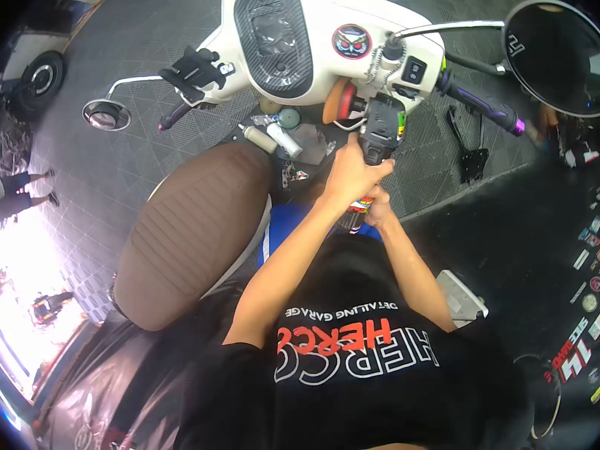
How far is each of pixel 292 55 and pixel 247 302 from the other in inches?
14.16

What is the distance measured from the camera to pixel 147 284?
597 mm

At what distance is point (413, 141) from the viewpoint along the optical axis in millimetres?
1212

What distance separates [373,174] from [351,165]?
4.0 centimetres

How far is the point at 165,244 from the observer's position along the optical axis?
60.8cm

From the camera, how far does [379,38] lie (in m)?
0.189

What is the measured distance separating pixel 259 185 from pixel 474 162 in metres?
1.379

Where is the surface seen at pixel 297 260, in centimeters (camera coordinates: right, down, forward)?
(-0.4, 5.3, 34.4)

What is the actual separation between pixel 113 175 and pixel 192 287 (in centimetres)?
147.5

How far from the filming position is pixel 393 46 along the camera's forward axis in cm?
17.6

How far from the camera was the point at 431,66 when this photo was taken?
18.4 cm

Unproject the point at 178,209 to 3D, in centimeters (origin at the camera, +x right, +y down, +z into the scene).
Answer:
(-35.4, -4.6, 60.6)

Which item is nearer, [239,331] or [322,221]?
[239,331]

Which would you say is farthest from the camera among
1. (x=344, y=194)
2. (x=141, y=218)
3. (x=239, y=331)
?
(x=141, y=218)

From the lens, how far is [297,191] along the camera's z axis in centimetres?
103.4

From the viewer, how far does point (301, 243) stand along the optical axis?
34.8cm

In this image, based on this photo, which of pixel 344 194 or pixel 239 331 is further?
pixel 344 194

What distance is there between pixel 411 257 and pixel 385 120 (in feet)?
0.858

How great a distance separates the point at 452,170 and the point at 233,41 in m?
1.453

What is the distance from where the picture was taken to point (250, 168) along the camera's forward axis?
62.9 centimetres

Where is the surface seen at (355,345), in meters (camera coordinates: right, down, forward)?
(0.066, 0.147, 0.247)

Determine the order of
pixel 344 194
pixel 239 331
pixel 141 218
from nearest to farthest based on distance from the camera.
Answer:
pixel 239 331 → pixel 344 194 → pixel 141 218
